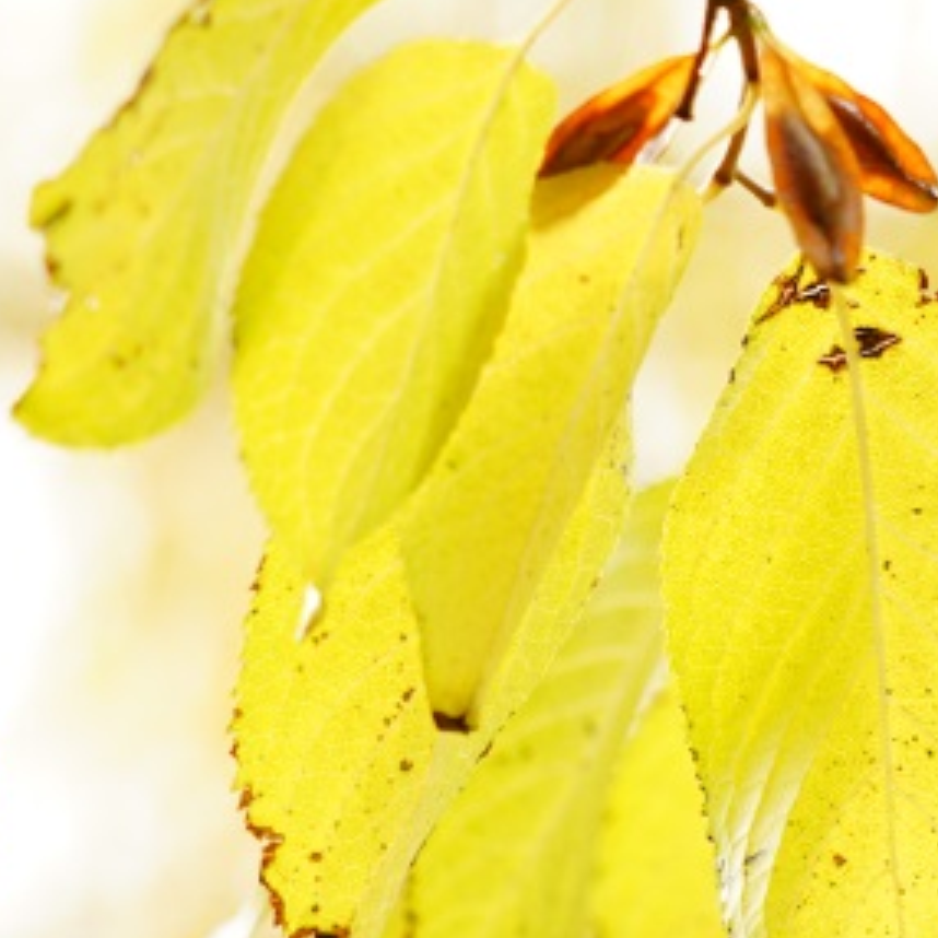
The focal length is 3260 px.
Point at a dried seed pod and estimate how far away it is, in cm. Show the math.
Position in the image: (811, 165)
Edges: (762, 31), (847, 280)
Size in the image = √((847 - 762)² + (280 - 31)²) = 263 px
Real size ≈ 2.5 cm
Distance from the camera = focal length × real size / size in the image = 3260 × 2.5 / 263 = 31.0 cm
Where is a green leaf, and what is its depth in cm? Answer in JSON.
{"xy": [900, 670], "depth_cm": 32.3}
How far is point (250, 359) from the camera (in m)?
0.300
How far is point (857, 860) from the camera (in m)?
0.322
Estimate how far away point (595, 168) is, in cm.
32.0
